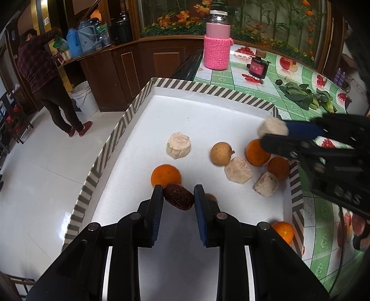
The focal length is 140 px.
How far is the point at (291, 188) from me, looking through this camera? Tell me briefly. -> Close to 128 millimetres.
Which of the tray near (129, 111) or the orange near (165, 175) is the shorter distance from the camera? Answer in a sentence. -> The orange is closer to the camera.
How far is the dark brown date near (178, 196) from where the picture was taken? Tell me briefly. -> 113 millimetres or so.
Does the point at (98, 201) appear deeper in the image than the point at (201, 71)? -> no
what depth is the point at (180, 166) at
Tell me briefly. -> Roughly 165 millimetres.
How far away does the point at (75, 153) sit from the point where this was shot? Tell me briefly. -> Roughly 1148 millimetres.
